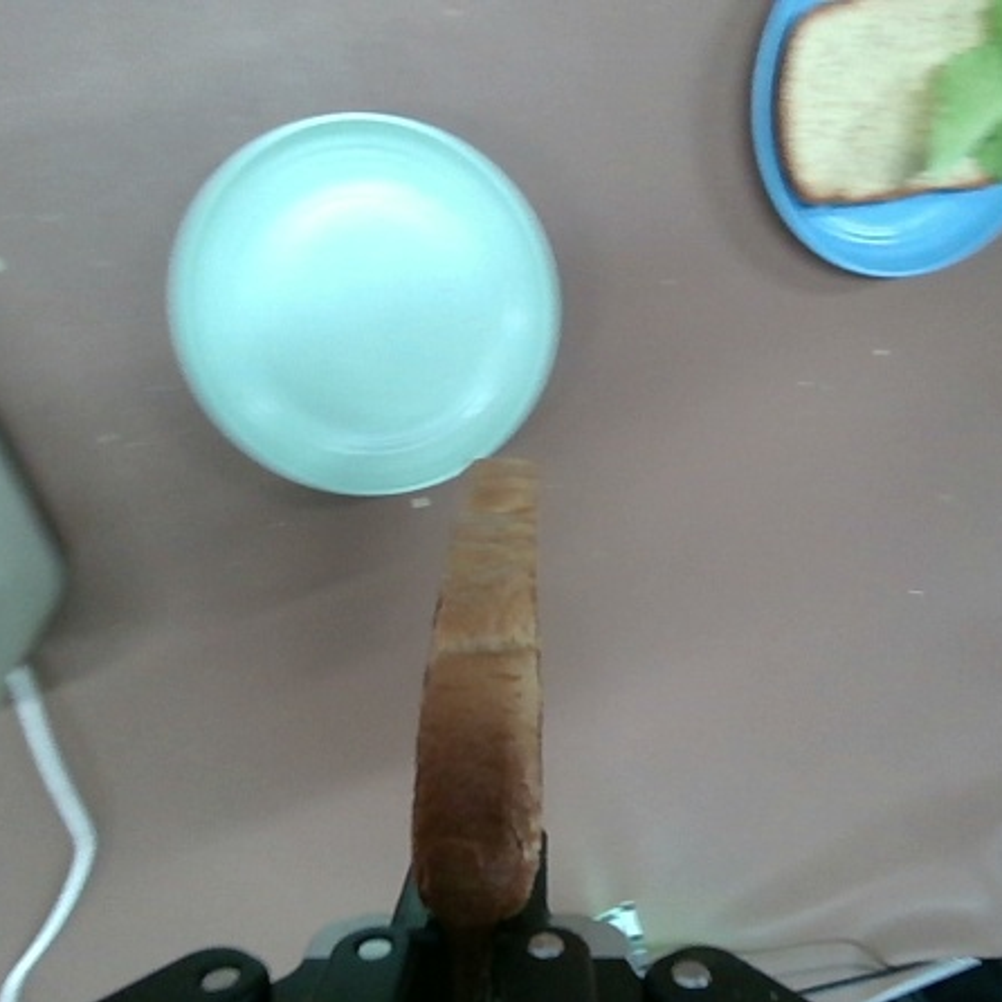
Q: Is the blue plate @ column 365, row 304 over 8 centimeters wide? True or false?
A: true
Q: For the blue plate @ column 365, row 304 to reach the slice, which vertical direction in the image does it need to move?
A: up
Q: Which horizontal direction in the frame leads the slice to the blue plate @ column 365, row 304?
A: left
